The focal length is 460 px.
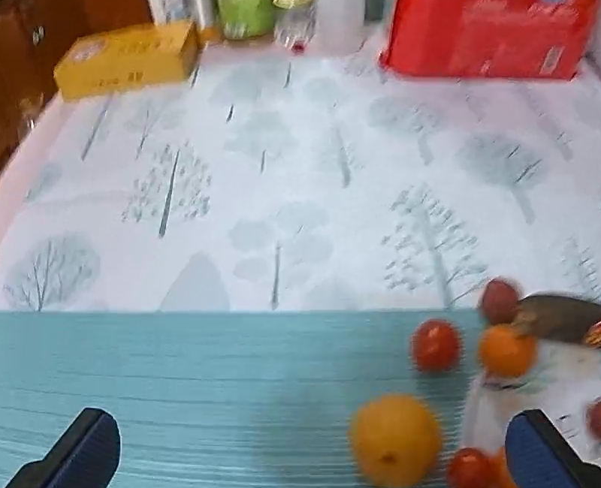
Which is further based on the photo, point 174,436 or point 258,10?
point 258,10

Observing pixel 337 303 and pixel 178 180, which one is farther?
pixel 178 180

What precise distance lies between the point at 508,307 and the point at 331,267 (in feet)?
0.438

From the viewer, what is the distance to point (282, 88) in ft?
1.708

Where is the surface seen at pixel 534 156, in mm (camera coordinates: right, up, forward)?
(242, 95, 431)

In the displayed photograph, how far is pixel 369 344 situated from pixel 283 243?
11.0cm

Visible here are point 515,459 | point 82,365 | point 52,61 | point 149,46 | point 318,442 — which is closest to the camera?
point 515,459

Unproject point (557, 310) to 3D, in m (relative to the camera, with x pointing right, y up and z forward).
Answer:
(0.169, -0.041, 0.268)

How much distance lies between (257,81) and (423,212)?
0.278m

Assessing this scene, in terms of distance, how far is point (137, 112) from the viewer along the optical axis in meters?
0.508

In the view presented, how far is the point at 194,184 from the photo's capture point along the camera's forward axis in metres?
0.418

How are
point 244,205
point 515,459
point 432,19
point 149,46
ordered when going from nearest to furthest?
1. point 515,459
2. point 244,205
3. point 432,19
4. point 149,46

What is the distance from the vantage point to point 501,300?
0.963 ft

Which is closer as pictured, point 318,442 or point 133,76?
point 318,442

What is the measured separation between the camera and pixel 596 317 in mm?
271

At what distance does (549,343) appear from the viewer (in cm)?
29.6

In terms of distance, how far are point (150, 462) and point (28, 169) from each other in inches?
14.67

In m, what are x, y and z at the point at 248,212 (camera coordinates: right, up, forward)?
(-0.044, 0.027, 0.390)

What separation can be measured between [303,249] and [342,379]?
0.112 meters

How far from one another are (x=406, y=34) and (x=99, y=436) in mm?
505

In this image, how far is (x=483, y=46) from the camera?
0.484 metres

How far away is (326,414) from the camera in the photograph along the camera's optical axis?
274 mm

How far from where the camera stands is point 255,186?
0.410 meters
